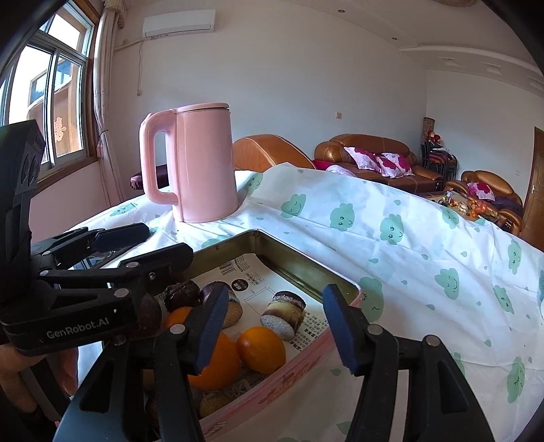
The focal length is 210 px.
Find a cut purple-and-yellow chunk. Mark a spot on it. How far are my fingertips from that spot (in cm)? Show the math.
Where the fingertips would meet: pixel (276, 291), depth ≈ 12.9 cm
Cut purple-and-yellow chunk: pixel (284, 315), depth ≈ 15.9 cm
Ahead = object depth − fingertip depth = 15.9 − 12.9 = 3.0 cm
Right of the fingertips ≈ 0.7 cm
Down from the fingertips ≈ 2.8 cm
Straight-line distance = √(ahead² + right² + down²) = √(3.0² + 0.7² + 2.8²) = 4.2 cm
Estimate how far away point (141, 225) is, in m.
0.166
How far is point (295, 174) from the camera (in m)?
0.425
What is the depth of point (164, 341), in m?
0.063
